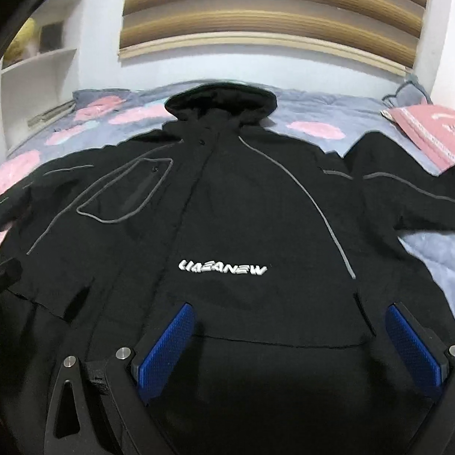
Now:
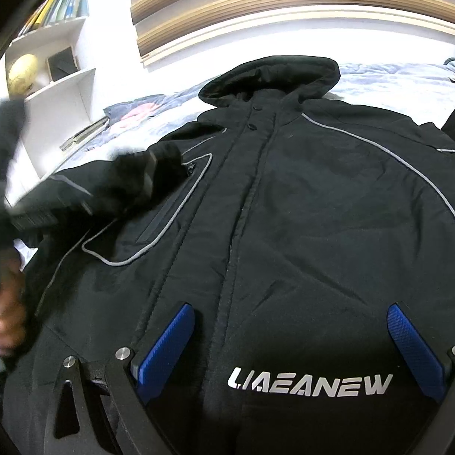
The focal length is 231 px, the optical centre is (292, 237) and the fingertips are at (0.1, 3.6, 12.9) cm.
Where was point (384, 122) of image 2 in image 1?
[296, 150]
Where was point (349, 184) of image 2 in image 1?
[260, 197]
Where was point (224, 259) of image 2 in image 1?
[170, 238]
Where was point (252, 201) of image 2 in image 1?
[193, 200]
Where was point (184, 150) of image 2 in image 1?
[150, 152]
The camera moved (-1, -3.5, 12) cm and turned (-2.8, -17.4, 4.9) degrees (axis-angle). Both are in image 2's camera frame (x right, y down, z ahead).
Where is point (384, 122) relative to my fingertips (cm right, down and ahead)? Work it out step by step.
In image 1: (296, 150)
Lens distortion: too large to triangulate
Depth by eye ≈ 25.3 cm
Right of the camera ≈ 11.8 cm
Down from the camera ≈ -14.9 cm
From the fingertips = (right, down, depth) - fingertips = (11.8, -14.9, 25.3) - (0.1, 3.6, 12.9) = (11.7, -18.5, 12.4) cm
Would the fingertips close on that exact spot? no
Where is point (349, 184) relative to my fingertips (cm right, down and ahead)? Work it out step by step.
In image 1: (260, 197)
Lens distortion: too large to triangulate
Depth by eye ≈ 16.9 cm
Right of the camera ≈ 4.4 cm
Down from the camera ≈ -4.1 cm
From the fingertips = (right, down, depth) - fingertips = (4.4, -4.1, 16.9) - (0.1, 3.6, 12.9) = (4.3, -7.7, 4.0) cm
Would the fingertips close on that exact spot? no
